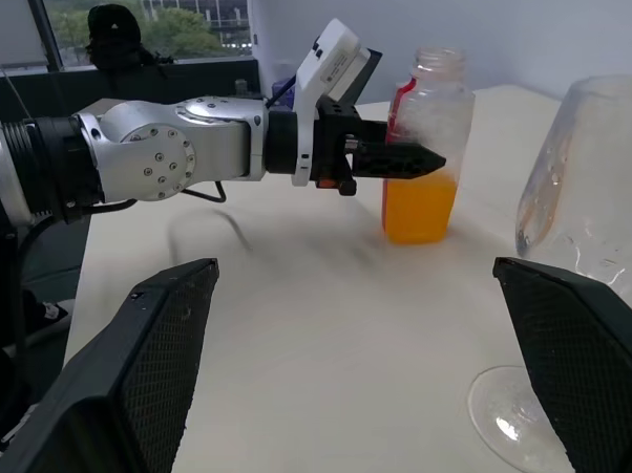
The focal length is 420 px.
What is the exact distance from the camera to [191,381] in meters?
0.084

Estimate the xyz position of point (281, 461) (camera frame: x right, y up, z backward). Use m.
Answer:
(-0.018, -0.116, -0.211)

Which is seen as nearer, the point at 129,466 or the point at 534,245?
the point at 129,466

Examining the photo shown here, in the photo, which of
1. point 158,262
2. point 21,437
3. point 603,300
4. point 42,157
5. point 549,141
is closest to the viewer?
point 21,437

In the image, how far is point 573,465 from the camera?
0.074 metres

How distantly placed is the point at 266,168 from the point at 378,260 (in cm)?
12.1

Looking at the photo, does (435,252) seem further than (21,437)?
Yes

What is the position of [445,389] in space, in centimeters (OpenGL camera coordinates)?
(7.7, -9.1, -24.7)

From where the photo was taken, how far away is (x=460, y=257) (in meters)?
0.357

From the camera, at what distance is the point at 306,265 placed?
0.346 metres

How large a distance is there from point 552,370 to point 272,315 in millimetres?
234

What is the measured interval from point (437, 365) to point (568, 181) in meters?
0.156

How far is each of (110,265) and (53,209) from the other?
9.6cm

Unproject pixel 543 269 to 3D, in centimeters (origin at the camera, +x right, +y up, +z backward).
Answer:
(4.9, -0.7, -8.8)

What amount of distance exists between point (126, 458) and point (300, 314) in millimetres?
242

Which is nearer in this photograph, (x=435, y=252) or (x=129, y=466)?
(x=129, y=466)

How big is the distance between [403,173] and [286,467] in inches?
8.57

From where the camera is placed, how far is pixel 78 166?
0.855ft

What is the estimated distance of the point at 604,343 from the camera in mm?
66

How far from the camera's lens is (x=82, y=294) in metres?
0.318

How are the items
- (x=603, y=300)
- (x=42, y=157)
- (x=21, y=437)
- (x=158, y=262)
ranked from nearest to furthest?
(x=21, y=437) → (x=603, y=300) → (x=42, y=157) → (x=158, y=262)

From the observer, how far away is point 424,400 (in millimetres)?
241

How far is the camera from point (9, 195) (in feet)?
0.809
